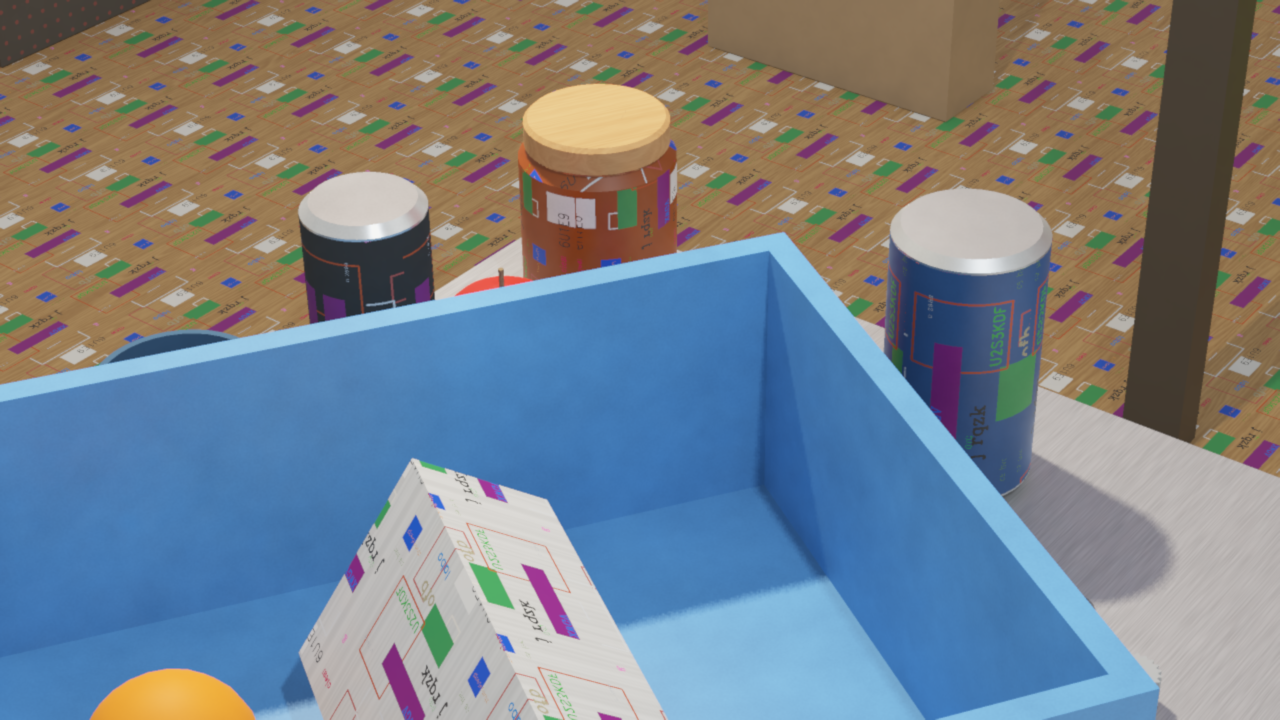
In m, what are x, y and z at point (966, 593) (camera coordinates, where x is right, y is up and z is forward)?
(0.115, -0.082, 0.834)

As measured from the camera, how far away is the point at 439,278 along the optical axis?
2917mm

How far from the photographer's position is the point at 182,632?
94.3 cm

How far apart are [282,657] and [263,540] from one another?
0.049 m

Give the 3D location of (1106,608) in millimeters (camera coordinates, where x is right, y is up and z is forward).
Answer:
(188, -100, 954)

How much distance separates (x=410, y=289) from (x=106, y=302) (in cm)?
198.8

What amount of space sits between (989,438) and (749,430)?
100mm

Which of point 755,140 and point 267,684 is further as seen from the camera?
point 755,140

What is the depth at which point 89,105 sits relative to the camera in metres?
3.319

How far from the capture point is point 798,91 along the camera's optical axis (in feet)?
10.923

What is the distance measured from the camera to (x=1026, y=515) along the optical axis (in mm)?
1007

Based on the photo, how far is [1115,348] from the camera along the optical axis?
2.767 metres

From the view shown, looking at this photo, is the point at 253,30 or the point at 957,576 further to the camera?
the point at 253,30

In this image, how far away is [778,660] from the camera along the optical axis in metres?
0.925

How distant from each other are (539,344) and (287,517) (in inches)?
4.79

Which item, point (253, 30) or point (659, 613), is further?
point (253, 30)

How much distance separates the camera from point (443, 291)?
116.4cm

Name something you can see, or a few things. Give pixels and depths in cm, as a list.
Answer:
- jar (596,180): 109.5 cm
